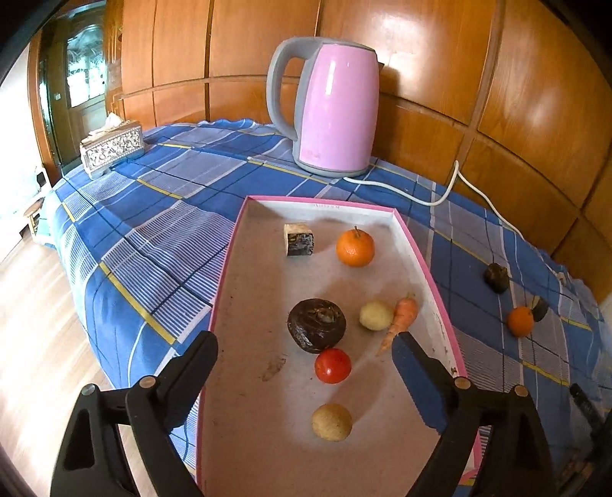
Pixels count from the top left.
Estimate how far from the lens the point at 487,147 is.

34.6 cm.

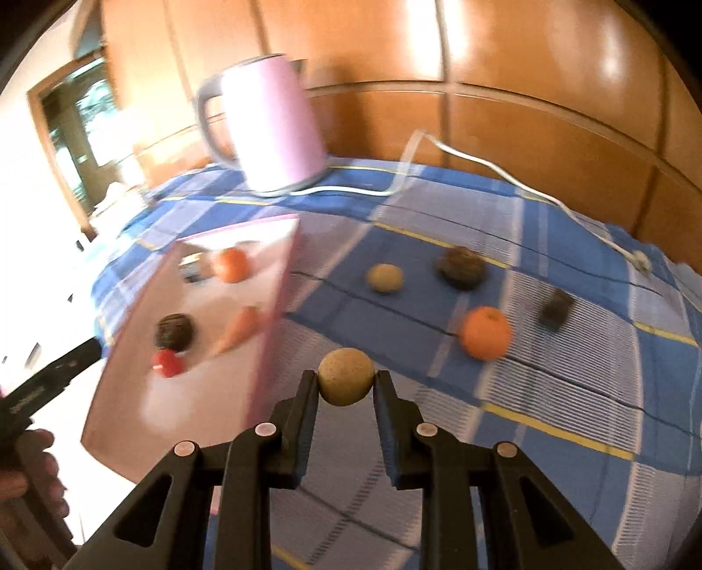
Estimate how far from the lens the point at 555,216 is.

26.6 cm.

